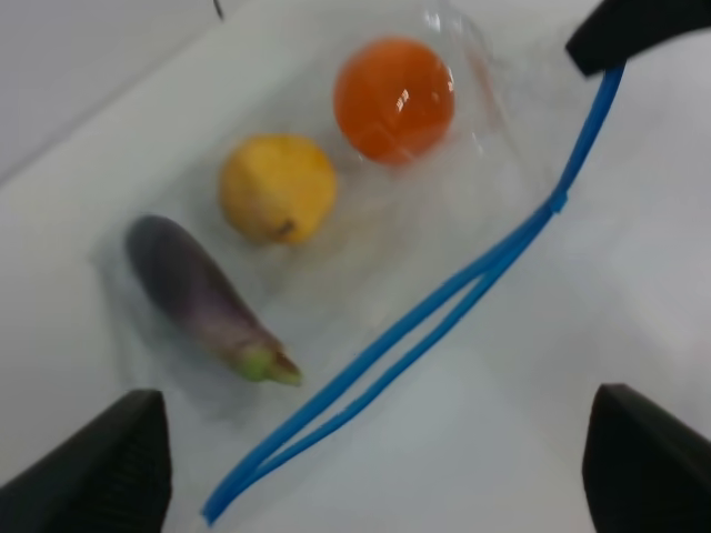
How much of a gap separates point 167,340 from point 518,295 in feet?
0.688

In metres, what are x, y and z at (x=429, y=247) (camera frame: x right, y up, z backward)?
(0.043, 0.015, -0.426)

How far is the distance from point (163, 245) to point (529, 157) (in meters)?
0.241

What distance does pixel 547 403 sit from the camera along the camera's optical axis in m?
0.370

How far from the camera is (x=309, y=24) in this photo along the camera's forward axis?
1.627 ft

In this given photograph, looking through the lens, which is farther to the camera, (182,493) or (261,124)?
(261,124)

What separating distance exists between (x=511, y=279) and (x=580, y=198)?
0.079 metres

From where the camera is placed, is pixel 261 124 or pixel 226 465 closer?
pixel 226 465

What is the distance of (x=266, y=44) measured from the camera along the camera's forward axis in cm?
49.1

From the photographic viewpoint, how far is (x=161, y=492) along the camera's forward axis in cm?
11.9

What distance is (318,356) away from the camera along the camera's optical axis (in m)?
0.397

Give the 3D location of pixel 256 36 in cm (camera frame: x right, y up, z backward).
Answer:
(-7.7, 17.1, -49.4)

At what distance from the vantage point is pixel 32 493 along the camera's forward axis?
8.6 cm

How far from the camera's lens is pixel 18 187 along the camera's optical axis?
453mm

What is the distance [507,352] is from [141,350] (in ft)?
0.693

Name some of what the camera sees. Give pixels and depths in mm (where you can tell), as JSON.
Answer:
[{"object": "orange", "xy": [394, 98]}, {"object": "eggplant", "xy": [206, 294], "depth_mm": 387}, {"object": "pear", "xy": [278, 187], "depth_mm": 388}]

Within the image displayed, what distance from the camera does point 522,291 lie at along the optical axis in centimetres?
40.9
